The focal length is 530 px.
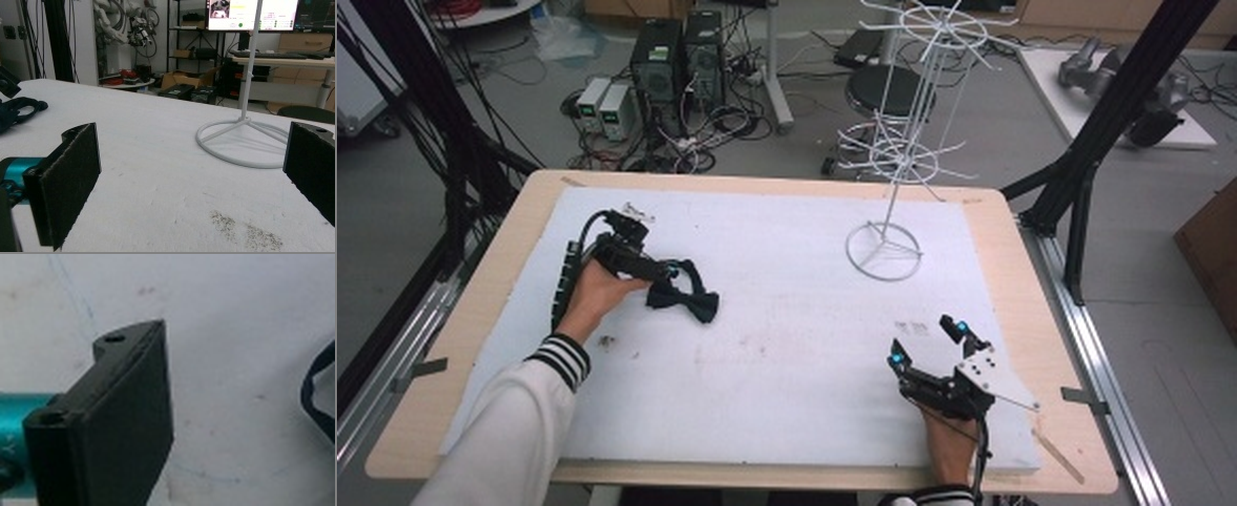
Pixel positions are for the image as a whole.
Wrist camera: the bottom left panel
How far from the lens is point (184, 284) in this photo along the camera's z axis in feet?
0.494

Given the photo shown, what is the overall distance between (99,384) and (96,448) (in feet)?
0.033

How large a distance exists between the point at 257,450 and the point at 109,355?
0.180 ft

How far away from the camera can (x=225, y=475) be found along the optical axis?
13.4 centimetres

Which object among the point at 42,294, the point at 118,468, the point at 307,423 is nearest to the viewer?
the point at 118,468

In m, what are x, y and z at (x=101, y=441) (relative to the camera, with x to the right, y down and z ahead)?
(-0.008, 0.008, 0.079)

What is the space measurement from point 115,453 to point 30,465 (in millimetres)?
12

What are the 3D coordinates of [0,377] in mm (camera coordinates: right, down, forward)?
(-43, -1, 157)

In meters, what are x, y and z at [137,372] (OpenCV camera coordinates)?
(-0.004, -0.001, 0.092)

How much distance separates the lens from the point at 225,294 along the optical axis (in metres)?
0.147

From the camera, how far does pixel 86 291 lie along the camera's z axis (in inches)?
6.20

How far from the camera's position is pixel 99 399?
80 millimetres

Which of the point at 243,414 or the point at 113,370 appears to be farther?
the point at 243,414

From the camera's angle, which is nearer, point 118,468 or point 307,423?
point 118,468

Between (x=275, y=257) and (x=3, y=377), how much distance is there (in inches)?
3.15

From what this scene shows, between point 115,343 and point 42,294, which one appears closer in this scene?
point 115,343

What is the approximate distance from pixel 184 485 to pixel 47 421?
6.6 centimetres

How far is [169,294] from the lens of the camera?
0.151 meters

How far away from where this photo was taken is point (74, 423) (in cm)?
7.4

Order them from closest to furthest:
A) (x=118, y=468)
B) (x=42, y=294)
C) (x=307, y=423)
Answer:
(x=118, y=468) → (x=307, y=423) → (x=42, y=294)

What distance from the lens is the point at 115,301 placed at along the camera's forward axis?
15.5 cm

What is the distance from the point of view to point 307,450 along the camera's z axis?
0.130 metres

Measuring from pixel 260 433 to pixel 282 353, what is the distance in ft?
0.072
